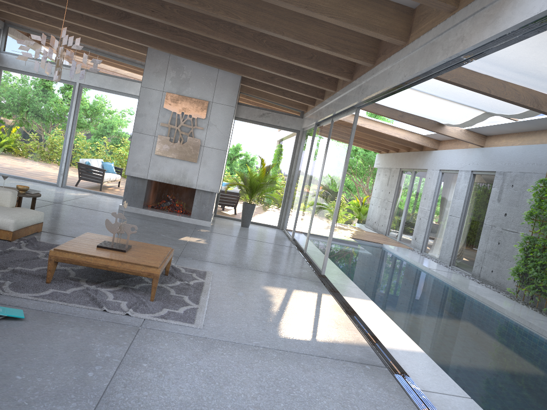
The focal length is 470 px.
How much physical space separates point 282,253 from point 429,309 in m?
2.95

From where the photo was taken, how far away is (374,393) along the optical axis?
11.7 feet

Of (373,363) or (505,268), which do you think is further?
(505,268)

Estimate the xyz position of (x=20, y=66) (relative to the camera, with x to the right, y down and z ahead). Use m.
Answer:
(-6.30, -3.44, 11.77)

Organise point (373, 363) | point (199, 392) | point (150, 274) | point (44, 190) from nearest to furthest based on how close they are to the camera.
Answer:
point (199, 392), point (373, 363), point (150, 274), point (44, 190)

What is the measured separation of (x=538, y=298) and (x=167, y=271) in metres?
6.57

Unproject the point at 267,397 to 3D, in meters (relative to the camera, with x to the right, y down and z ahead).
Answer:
(-0.04, 1.29, 3.15)

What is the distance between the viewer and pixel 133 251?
16.6ft

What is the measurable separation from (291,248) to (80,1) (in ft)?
19.6

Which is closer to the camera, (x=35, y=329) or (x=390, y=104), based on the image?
(x=35, y=329)

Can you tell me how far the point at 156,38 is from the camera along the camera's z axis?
371 inches

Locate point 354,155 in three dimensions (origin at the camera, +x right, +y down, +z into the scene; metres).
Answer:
(3.84, -2.37, 22.47)

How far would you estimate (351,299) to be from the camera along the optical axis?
640cm

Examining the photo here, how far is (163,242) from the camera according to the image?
7711 mm

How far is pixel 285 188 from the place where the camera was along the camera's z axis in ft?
41.5

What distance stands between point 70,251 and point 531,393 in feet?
14.9

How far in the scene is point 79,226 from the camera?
762cm

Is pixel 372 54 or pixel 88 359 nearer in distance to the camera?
pixel 88 359

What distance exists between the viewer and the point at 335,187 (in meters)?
7.90

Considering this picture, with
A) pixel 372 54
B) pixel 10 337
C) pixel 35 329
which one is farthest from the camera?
pixel 372 54

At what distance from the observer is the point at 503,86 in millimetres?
7245

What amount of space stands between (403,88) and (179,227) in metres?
5.55

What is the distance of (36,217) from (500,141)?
9.81m
